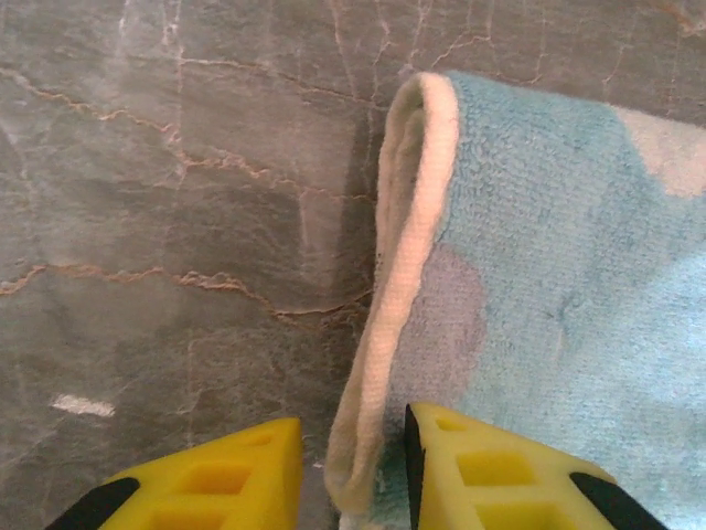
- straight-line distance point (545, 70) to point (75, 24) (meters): 0.112
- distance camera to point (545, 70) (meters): 0.115
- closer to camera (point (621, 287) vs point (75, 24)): point (75, 24)
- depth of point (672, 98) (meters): 0.126
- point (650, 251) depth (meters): 0.116
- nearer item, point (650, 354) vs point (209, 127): point (209, 127)
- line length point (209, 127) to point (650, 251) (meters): 0.117
